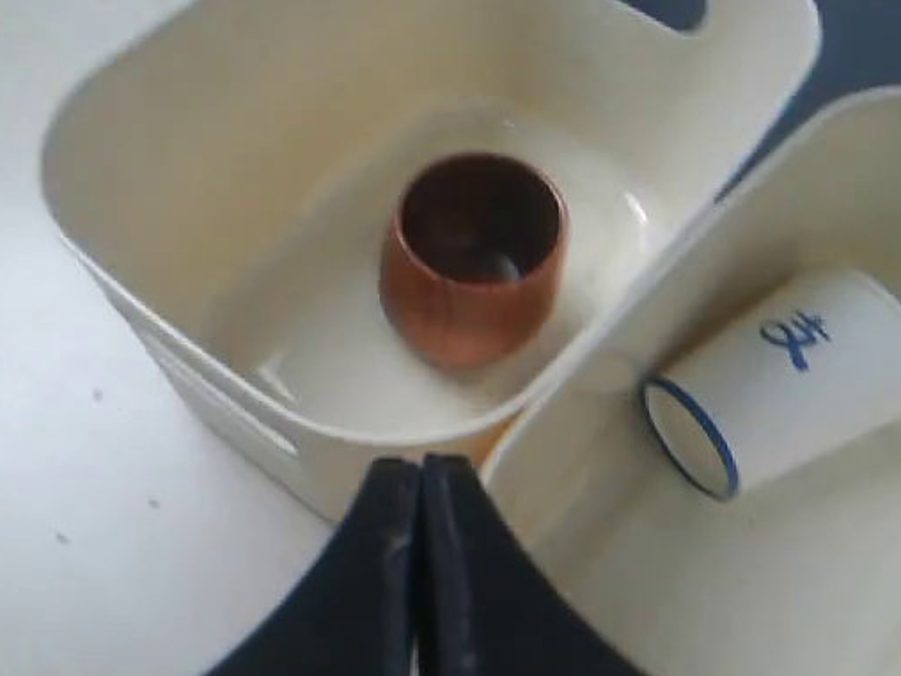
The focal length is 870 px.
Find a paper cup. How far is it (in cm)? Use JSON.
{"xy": [825, 362], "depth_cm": 32.1}
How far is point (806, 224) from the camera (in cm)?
32.5
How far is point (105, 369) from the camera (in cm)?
38.3
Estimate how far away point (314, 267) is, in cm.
41.0
